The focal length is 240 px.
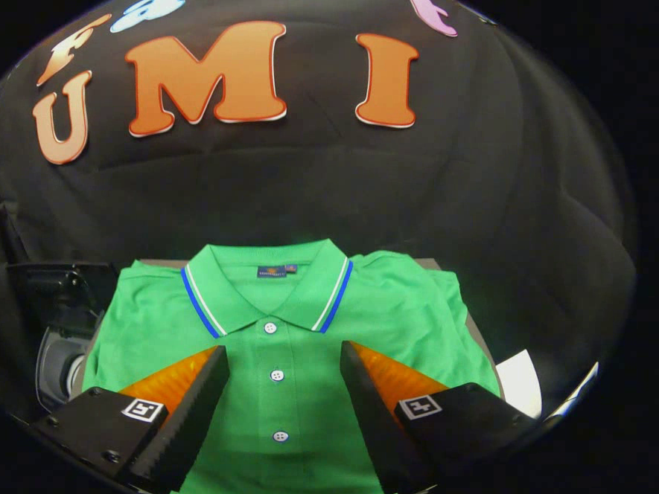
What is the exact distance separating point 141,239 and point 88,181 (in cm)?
28.3

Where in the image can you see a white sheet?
[519,382]

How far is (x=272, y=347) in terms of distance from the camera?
154 millimetres

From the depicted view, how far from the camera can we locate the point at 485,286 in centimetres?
95.0

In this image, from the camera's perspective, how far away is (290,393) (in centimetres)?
12.8

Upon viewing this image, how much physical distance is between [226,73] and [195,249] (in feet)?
1.840

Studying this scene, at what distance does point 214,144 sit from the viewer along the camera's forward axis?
46.0 cm

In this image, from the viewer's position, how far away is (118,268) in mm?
580

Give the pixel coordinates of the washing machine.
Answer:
(56, 348)

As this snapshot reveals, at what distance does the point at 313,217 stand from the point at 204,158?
1.101 ft

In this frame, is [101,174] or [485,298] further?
[485,298]

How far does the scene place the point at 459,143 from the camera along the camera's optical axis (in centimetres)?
58.7

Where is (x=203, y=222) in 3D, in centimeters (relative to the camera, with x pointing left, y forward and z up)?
(33.5, 57.9, 7.9)

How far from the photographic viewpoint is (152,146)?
40.6cm

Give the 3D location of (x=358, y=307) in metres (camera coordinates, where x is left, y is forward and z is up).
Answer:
(-0.026, 0.198, -0.059)

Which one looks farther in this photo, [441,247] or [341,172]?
[441,247]

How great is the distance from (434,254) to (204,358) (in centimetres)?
87.5

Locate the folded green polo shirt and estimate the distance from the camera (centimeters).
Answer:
(287, 333), 16.6 centimeters

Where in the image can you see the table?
[475,331]

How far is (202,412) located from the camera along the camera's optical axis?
7.3 cm

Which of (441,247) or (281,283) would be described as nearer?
(281,283)
